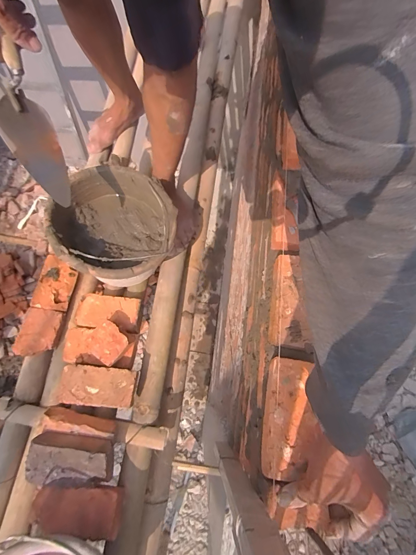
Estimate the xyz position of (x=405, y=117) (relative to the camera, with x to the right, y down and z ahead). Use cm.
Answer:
(9.9, -8.0, 15.0)

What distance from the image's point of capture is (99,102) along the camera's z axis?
233.0 cm

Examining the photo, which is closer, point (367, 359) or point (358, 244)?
point (358, 244)

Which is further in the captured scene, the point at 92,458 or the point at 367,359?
the point at 92,458

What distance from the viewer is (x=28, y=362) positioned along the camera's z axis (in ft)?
2.15

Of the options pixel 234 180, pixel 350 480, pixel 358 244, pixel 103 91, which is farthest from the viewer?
pixel 234 180

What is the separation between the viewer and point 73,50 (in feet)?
6.93

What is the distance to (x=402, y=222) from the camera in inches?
7.23

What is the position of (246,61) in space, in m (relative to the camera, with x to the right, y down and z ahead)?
(0.253, -1.425, 1.968)

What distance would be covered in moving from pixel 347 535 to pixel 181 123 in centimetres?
66.9

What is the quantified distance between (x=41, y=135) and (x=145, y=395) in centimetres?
52.8

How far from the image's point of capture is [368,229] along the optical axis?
0.20 m

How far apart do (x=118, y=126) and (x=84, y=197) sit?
1.009 ft

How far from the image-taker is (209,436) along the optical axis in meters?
1.97

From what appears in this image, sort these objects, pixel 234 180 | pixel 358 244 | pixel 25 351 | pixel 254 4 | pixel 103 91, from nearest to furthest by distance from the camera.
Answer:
1. pixel 358 244
2. pixel 25 351
3. pixel 254 4
4. pixel 103 91
5. pixel 234 180

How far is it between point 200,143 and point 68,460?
878mm

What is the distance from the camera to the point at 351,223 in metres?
0.20

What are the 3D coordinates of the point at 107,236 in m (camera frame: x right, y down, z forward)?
(-0.235, -0.095, 0.702)

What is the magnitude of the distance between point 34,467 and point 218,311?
1.99 meters

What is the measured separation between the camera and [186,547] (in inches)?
73.11

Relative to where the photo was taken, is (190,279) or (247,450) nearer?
(247,450)

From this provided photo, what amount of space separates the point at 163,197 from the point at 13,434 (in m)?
0.58

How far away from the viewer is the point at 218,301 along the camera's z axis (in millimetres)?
2511
